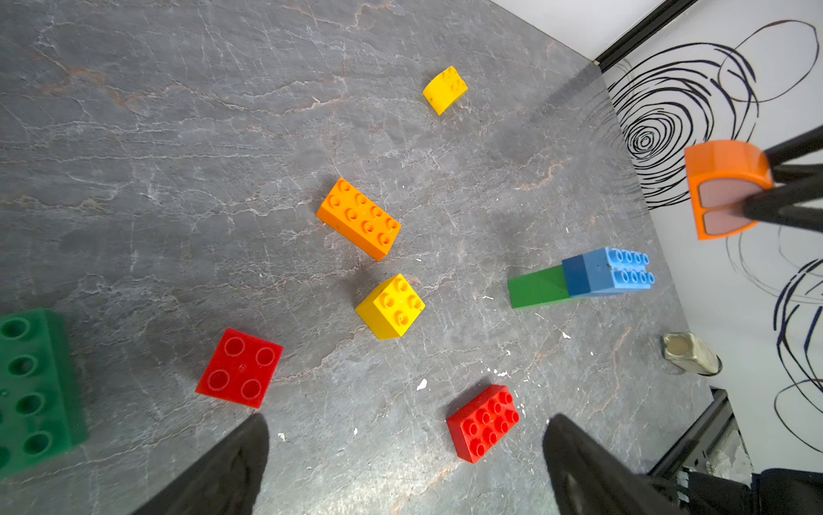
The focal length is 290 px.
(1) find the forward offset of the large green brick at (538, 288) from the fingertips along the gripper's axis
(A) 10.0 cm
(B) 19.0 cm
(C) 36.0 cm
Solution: B
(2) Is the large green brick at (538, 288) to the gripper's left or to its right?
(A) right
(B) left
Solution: A
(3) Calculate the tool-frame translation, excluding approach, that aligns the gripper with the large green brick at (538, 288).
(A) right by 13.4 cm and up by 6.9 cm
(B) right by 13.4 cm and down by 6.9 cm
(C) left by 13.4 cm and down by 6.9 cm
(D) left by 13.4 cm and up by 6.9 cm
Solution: B
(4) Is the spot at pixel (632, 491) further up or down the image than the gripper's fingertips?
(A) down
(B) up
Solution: A
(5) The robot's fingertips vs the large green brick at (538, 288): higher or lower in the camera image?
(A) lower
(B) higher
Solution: A
